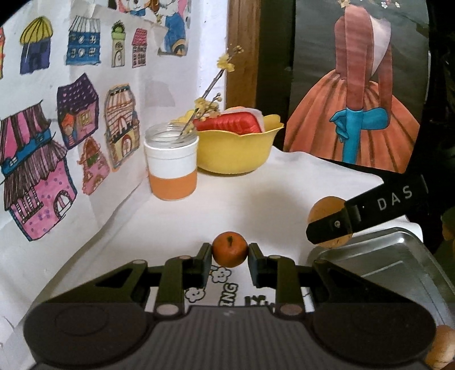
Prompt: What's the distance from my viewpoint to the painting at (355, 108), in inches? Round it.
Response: 24 inches

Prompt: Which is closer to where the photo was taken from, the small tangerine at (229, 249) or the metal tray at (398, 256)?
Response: the small tangerine

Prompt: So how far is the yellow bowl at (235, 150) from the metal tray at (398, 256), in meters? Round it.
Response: 0.30 meters

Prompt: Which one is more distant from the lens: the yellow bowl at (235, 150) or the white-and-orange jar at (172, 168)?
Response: the yellow bowl

